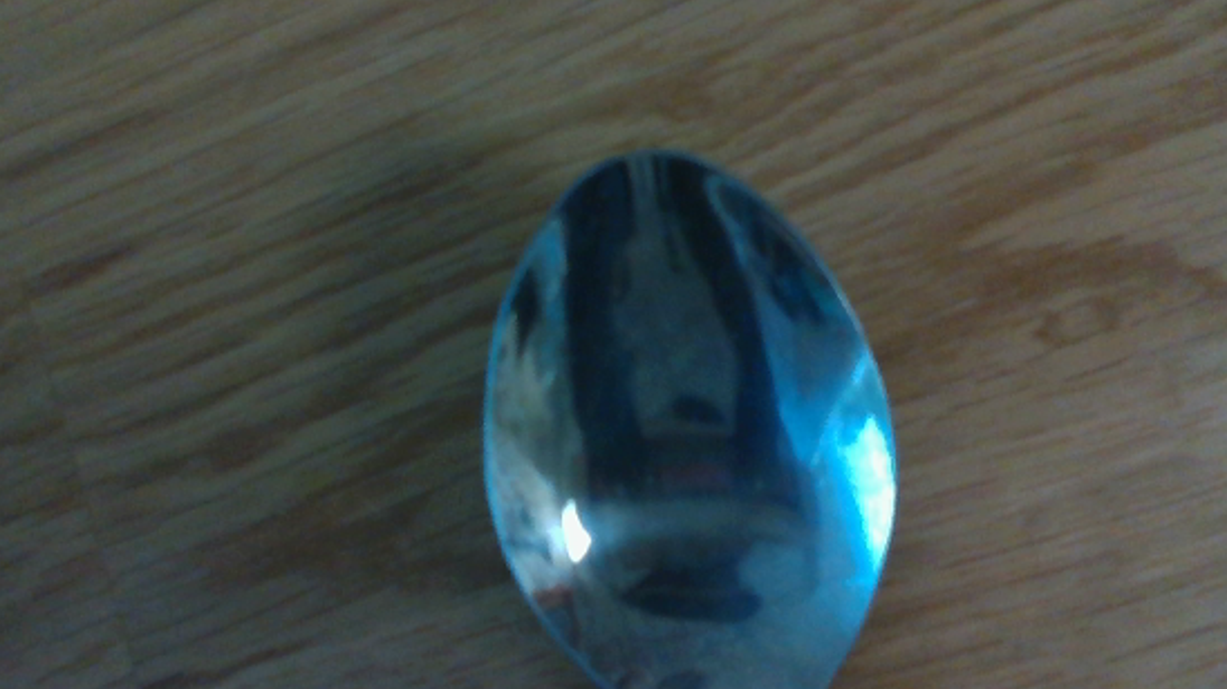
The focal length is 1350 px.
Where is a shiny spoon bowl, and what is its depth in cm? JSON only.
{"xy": [690, 457], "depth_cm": 13.2}
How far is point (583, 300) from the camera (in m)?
0.132
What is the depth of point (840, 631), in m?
0.137
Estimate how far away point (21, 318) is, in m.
0.156
